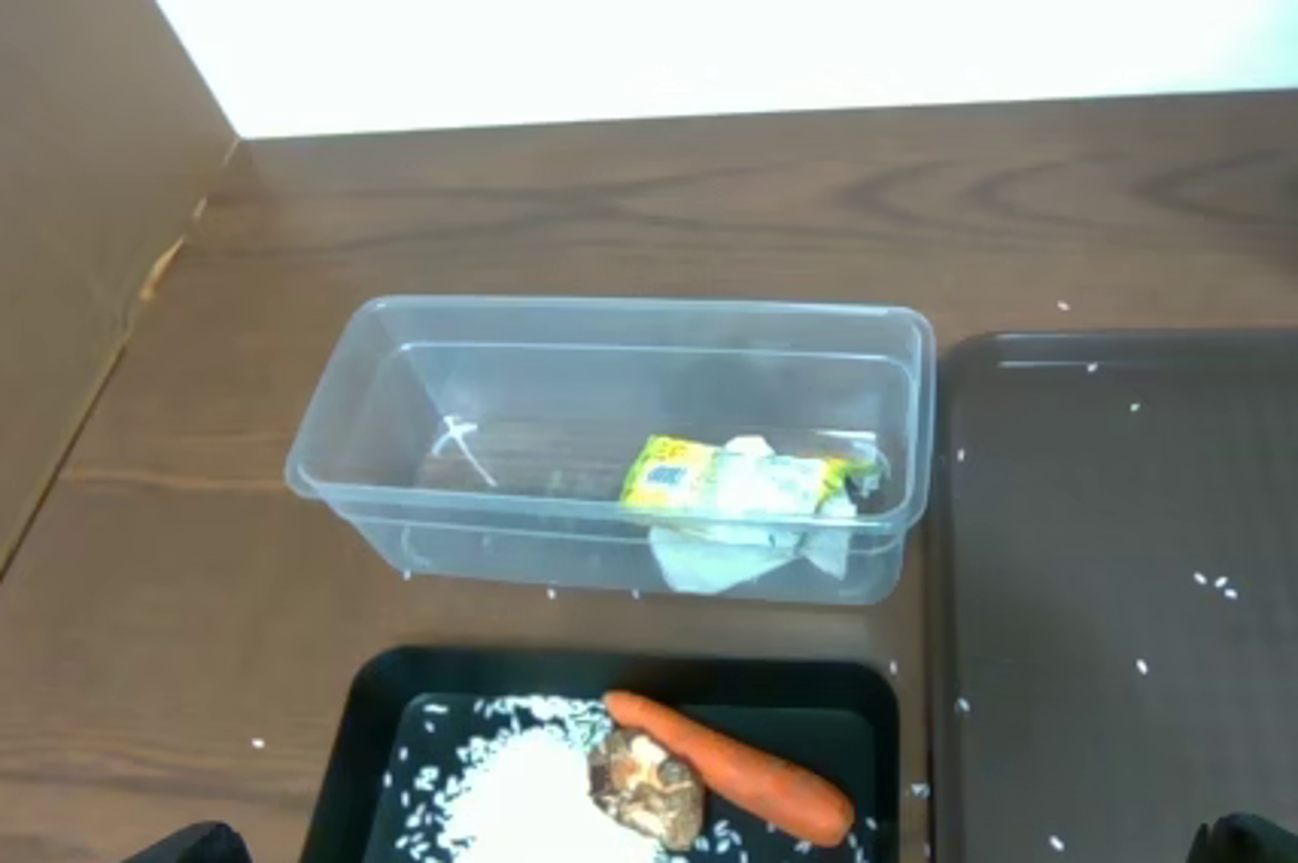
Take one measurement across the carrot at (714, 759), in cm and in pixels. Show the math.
Real size: about 13.0 cm
Endpoints: (610, 707), (849, 827)
Apparent size = sqrt((849 - 610)^2 + (827 - 707)^2) = 267 px
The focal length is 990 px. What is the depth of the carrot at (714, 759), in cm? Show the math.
Depth = focal length * real size / apparent size = 990 * 13.0 / 267 = 48.2 cm
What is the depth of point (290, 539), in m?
0.595
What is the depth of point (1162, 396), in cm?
56.9
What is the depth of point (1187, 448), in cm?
54.8
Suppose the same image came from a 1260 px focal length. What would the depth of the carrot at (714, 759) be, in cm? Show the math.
Depth = focal length * real size / apparent size = 1260 * 13.0 / 267 = 61.3 cm
